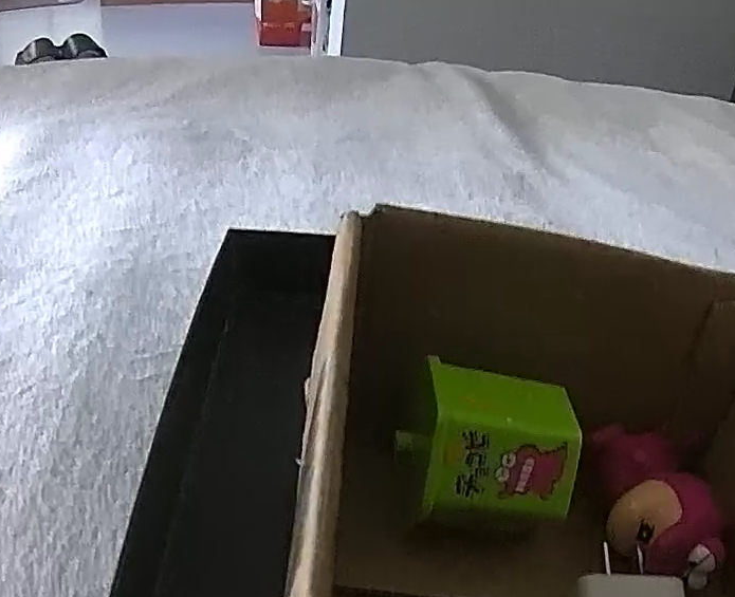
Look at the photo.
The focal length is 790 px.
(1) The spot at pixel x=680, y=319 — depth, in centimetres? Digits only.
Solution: 25.3
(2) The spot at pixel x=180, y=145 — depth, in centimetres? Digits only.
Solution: 54.6
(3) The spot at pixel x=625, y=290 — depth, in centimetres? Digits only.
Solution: 24.9
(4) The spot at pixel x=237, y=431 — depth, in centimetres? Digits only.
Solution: 29.3
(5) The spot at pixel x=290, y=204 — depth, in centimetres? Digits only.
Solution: 48.0
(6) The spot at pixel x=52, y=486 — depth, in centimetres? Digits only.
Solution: 26.6
